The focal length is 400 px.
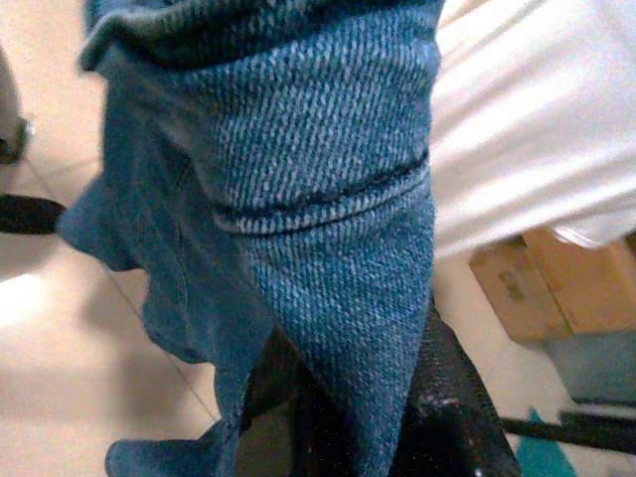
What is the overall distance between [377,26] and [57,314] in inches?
30.51

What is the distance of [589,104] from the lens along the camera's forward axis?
18.79 inches

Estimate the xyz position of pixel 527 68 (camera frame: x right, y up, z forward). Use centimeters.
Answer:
(25.5, 20.3, 48.2)

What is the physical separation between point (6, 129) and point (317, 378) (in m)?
0.519

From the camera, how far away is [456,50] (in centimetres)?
50.8

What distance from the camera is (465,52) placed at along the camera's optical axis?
1.645 feet

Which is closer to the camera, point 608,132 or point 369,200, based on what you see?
point 369,200

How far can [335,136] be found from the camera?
5.5 centimetres

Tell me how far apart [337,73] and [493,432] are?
2.10 inches

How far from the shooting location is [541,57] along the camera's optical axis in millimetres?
469

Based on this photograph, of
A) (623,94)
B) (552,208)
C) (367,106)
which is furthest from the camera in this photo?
(552,208)

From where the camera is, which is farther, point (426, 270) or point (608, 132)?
point (608, 132)

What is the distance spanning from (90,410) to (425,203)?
2.528 feet

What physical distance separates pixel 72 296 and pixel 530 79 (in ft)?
2.538

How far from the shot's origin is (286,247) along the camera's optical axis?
0.186 feet

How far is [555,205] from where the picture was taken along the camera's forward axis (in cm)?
56.9

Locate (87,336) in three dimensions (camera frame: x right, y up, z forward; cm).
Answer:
(-39.5, -17.4, 68.1)

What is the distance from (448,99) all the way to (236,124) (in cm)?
55.1

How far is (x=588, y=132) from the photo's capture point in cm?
49.8

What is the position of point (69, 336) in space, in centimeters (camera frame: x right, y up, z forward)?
(-41.9, -17.1, 66.7)

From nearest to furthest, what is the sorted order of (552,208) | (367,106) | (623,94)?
(367,106)
(623,94)
(552,208)

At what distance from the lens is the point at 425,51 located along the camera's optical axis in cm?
5.9
